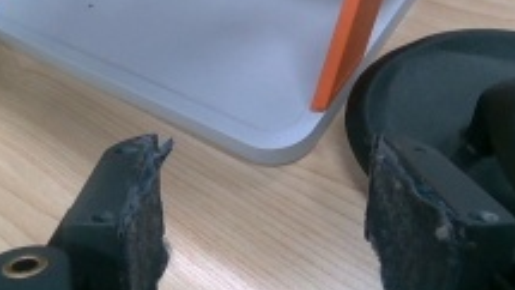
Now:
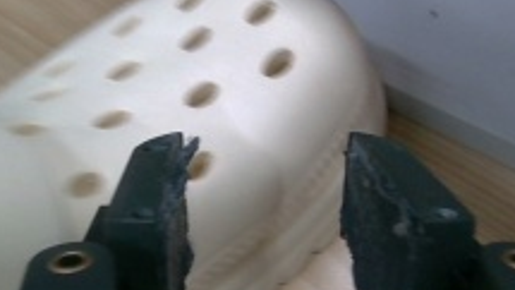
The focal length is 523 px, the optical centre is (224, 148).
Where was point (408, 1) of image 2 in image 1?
[78, 0]
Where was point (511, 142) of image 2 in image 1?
[104, 77]
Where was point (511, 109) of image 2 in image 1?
[111, 58]
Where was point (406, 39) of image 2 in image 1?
[68, 23]
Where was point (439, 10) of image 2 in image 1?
[94, 4]
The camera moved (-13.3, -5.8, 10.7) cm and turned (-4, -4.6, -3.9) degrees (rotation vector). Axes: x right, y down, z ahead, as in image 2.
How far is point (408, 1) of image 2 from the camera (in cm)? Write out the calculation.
Match in image 1: (78, 0)
Lens distortion: small
Without the rotation = (78, 0) rotated by (4, 4.6, 3.9) degrees = (131, -45)
Disparity in x = 131 - 408 = -277 px
Pixels from centre = 131 - 224 = -93 px
Depth = (focal length * move right - pixels from centre * move ahead) / disparity = (523 * (-13.3) - (-93) * 10.7) / (-277) = (-6955.9 - (-995.1)) / (-277) = -5960.8 / (-277) = 21.5 cm
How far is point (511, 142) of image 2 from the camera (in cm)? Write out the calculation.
Match in image 1: (104, 77)
Lens distortion: small
Without the rotation = (104, 77) rotated by (4, 4.6, 3.9) degrees = (153, 34)
Disparity in x = 153 - 511 = -358 px
Pixels from centre = 153 - 224 = -71 px
Depth = (focal length * move right - pixels from centre * move ahead) / disparity = (523 * (-13.3) - (-71) * 10.7) / (-358) = (-6955.9 - (-759.7)) / (-358) = -6196.2 / (-358) = 17.3 cm
